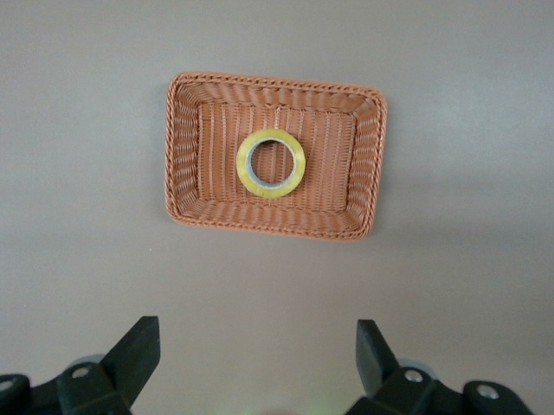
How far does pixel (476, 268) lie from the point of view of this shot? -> 0.614 m
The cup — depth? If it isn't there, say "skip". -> skip
